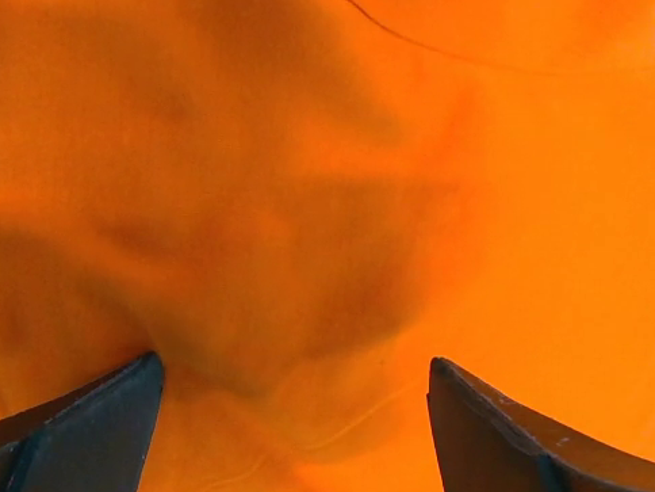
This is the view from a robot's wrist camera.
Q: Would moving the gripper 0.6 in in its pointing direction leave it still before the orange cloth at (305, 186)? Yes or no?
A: yes
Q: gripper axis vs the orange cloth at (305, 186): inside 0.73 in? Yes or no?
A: no
